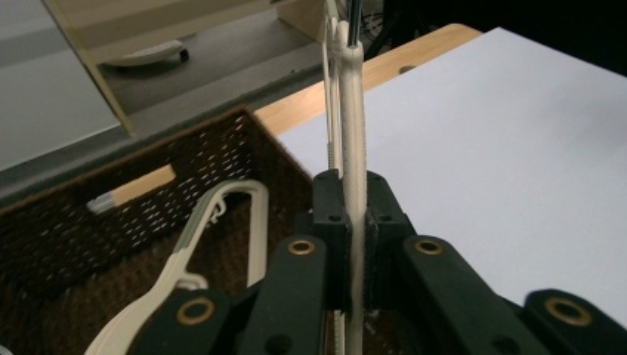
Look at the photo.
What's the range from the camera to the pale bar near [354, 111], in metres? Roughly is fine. approx. 0.08 metres
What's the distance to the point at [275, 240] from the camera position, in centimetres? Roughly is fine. approx. 35 centimetres
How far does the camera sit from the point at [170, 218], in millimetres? approx. 356 millimetres
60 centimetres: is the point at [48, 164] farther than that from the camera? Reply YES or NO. YES
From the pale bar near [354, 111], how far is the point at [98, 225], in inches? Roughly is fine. approx. 13 inches
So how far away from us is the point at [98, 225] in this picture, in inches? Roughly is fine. approx. 12 inches
